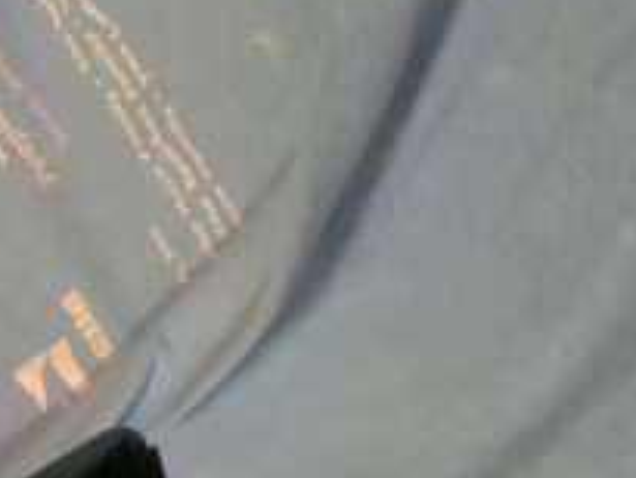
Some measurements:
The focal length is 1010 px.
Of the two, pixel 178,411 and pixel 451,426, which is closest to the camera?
Looking at pixel 178,411 and pixel 451,426, the camera sits closer to pixel 451,426.
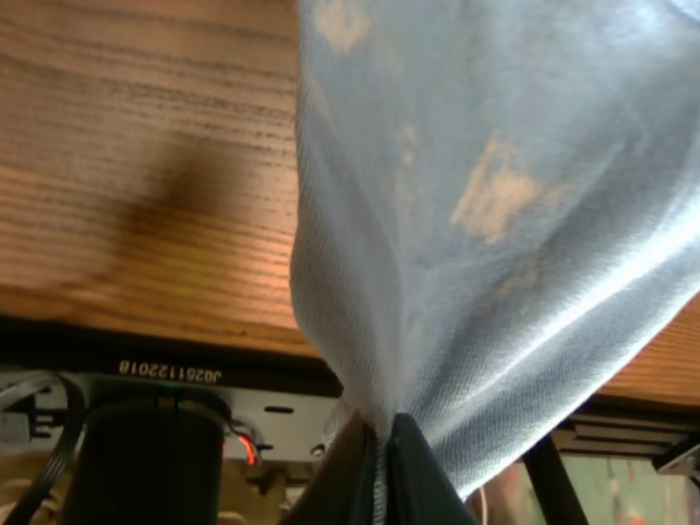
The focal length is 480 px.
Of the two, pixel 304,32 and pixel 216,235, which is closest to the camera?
Looking at pixel 304,32 and pixel 216,235, the camera sits closer to pixel 304,32.
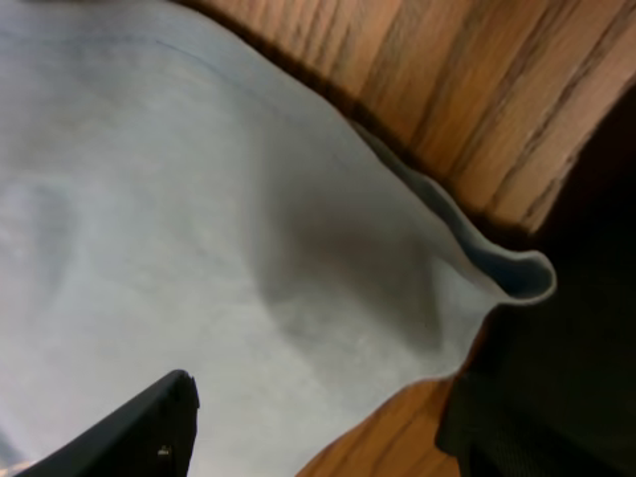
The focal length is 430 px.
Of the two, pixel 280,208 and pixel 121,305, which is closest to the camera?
Looking at pixel 280,208 and pixel 121,305, the camera sits closer to pixel 280,208.
